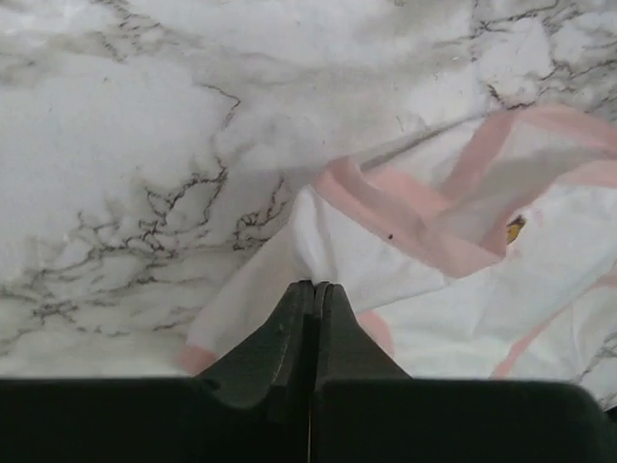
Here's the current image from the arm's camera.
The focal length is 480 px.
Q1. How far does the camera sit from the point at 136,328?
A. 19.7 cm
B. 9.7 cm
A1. A. 19.7 cm

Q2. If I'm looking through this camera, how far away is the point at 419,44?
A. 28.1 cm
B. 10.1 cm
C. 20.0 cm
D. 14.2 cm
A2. C. 20.0 cm

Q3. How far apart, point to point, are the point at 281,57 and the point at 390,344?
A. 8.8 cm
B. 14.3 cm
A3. B. 14.3 cm

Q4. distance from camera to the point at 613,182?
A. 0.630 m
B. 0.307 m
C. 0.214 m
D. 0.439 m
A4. C. 0.214 m

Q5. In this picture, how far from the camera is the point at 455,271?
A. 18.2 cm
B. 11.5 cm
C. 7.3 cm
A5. A. 18.2 cm

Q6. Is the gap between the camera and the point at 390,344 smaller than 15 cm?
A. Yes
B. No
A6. B. No

